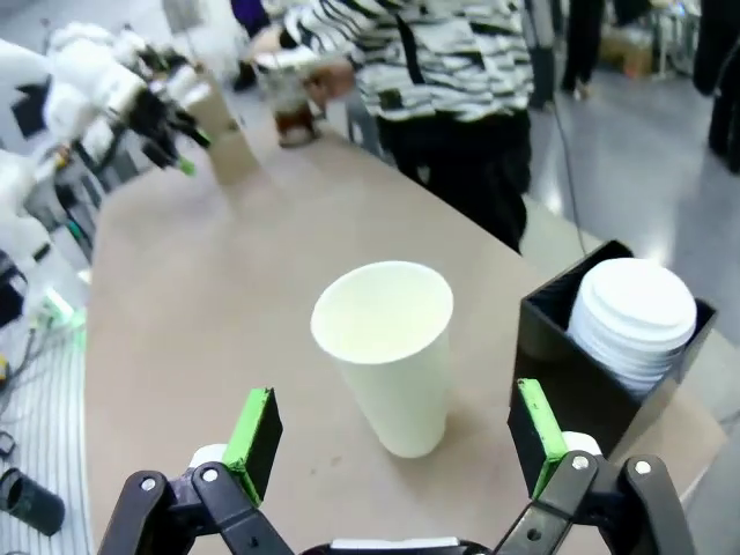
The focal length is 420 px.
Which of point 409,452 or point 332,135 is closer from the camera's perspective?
point 409,452

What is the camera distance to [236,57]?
5.259 metres

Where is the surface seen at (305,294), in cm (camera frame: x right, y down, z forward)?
(-8.2, 0.9, 53.2)

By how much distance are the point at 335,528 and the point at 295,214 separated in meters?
0.495

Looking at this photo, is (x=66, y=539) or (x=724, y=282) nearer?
(x=66, y=539)

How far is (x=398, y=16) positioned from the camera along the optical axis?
56.8 centimetres

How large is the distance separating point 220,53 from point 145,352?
618.4cm

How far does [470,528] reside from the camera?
0.291 m

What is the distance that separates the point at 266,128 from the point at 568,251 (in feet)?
4.503

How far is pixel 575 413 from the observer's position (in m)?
0.270

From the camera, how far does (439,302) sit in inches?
10.66

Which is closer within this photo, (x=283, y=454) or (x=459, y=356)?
(x=283, y=454)

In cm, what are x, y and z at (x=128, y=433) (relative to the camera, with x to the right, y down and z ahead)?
(-28.6, 17.3, 42.2)

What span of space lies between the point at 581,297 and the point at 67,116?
785 millimetres

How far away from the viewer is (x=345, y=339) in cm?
29.1

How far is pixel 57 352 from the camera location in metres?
0.773

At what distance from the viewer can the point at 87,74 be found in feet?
1.732
